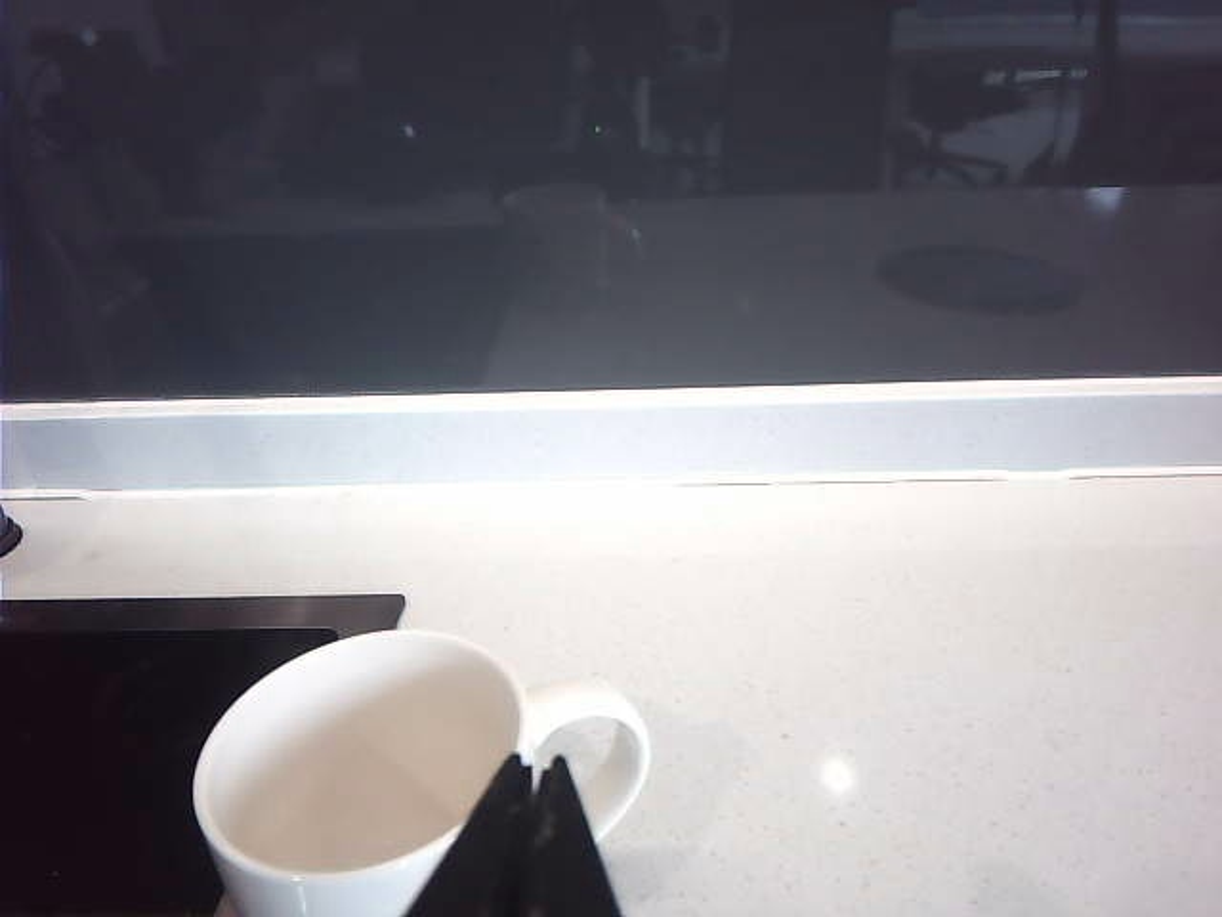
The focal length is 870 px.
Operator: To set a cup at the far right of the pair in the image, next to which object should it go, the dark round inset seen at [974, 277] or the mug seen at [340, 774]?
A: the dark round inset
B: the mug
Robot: A: the dark round inset
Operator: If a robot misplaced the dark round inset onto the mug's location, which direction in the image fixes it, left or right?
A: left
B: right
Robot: B: right
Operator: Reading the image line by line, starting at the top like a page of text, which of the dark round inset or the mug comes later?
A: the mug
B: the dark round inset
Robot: A: the mug
